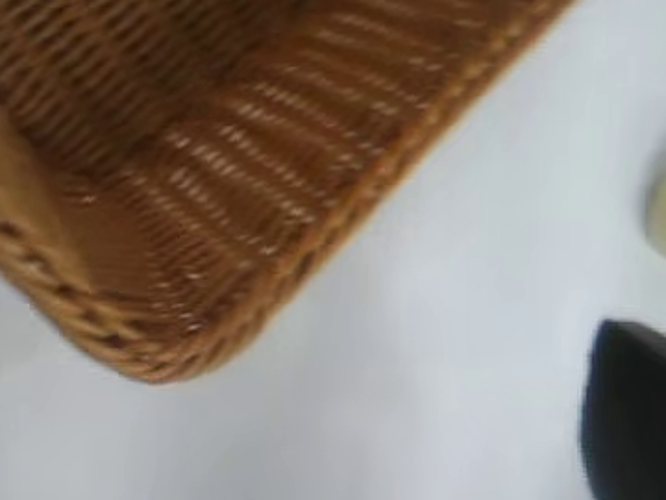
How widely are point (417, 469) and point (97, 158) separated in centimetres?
24.4

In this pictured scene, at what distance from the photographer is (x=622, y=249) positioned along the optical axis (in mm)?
527

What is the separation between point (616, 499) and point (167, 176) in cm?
22.9

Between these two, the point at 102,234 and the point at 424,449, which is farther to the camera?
the point at 424,449

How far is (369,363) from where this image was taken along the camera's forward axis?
0.44 metres

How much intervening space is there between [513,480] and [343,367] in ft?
0.48

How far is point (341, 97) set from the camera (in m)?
0.32

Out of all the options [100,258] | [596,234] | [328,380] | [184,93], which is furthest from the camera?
[596,234]

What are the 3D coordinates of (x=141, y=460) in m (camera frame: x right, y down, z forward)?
(-0.077, 0.084, 0.385)

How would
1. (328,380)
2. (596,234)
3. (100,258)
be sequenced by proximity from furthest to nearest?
(596,234) > (328,380) > (100,258)

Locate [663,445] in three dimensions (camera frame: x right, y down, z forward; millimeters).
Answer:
(36, 21, 108)

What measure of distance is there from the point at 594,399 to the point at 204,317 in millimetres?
164

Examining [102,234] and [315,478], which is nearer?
[102,234]

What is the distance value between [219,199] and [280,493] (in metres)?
0.18

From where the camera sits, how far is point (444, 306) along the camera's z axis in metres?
0.46

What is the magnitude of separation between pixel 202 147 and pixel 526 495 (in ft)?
1.01

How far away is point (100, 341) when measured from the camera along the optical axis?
250mm

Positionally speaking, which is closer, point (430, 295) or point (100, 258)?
point (100, 258)

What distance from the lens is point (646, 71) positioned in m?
0.50

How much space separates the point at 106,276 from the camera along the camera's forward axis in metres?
0.27

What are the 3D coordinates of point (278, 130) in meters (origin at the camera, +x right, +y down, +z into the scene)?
(-0.018, -0.040, 0.320)

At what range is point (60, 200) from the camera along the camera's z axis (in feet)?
0.96

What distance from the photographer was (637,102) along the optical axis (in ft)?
1.64
